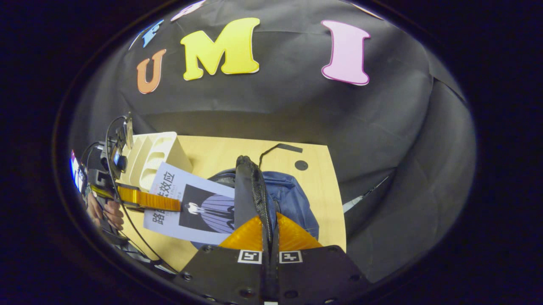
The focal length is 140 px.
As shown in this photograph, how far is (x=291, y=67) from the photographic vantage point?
13.82 inches

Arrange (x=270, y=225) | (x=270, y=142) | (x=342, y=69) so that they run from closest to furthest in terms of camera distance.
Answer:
(x=270, y=225) < (x=342, y=69) < (x=270, y=142)

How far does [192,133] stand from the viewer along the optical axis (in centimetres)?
68.6

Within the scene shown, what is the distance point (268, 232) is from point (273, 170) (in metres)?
0.436

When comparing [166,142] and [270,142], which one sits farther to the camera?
[270,142]

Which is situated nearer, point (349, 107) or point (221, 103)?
point (349, 107)

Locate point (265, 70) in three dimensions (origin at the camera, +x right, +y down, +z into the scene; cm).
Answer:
(-1.0, -37.0, 38.0)

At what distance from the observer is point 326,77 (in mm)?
343

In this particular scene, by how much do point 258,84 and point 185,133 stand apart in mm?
532

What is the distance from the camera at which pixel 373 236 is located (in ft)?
1.370

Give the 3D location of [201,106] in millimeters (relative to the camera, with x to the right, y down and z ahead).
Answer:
(-302, -302, 528)

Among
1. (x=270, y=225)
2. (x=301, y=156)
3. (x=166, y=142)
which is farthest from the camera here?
(x=301, y=156)

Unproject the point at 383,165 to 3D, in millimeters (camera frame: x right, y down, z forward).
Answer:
(626, -1, 573)

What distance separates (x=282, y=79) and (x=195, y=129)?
0.523 m

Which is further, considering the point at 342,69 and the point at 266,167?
the point at 266,167

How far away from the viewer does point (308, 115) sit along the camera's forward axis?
0.495 m

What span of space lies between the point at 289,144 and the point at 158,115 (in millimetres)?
782

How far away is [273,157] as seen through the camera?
0.586 meters

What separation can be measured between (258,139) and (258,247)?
0.617 m

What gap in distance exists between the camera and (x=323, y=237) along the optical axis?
0.346 meters

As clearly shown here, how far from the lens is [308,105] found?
455 mm

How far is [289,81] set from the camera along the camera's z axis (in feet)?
1.292

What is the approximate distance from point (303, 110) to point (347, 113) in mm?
177
